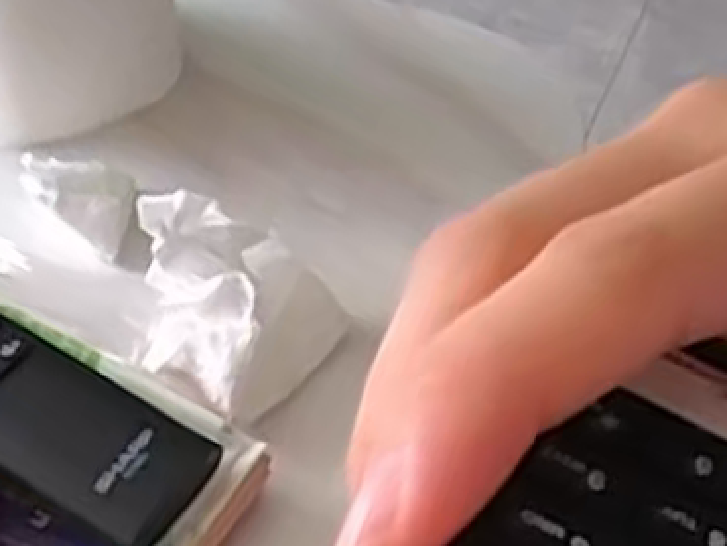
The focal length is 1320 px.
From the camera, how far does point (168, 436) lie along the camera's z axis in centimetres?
35.4

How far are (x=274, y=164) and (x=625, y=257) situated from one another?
1.149 ft

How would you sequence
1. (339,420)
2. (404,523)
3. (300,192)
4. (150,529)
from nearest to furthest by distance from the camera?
(404,523) < (150,529) < (339,420) < (300,192)

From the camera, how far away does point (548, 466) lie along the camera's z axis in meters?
0.131

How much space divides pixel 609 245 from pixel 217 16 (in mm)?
417

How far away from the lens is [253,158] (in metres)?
0.476

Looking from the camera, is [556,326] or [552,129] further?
[552,129]

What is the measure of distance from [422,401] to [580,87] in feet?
3.725

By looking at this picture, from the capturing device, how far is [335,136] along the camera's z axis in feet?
1.595

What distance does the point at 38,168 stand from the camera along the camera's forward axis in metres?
0.440

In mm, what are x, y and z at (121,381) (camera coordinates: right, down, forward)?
(-67, 30, 367)

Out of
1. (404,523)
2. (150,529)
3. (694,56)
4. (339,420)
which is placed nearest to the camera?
(404,523)

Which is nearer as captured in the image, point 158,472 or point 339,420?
point 158,472

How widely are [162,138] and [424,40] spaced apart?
112 mm

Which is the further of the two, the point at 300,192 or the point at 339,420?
the point at 300,192

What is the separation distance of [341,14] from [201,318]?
18.7cm

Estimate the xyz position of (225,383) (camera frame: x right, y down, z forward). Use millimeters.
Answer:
(-39, 31, 377)

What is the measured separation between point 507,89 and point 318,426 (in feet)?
0.530

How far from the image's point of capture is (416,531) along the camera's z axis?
120 mm

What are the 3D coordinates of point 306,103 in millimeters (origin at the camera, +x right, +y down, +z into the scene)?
(-22, -65, 501)

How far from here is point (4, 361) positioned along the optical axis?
364mm

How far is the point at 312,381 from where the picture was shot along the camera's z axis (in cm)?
40.5

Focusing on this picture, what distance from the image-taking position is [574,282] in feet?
0.420
